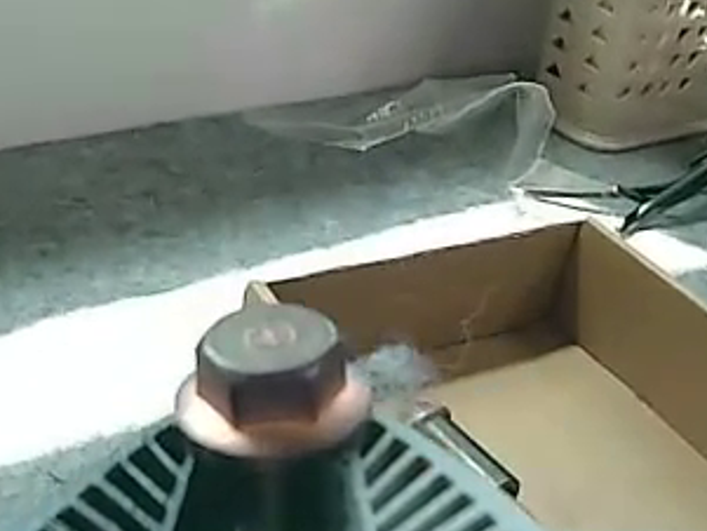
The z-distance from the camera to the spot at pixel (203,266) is 44.5cm.
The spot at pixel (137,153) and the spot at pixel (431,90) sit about 19.0cm from each other.
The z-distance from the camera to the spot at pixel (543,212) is 52.8cm.
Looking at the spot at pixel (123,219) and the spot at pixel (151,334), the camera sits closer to the spot at pixel (151,334).
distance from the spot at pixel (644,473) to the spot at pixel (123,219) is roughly 24.1cm
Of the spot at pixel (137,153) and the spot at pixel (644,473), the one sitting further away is the spot at pixel (137,153).
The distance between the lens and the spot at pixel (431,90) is 62.2cm.
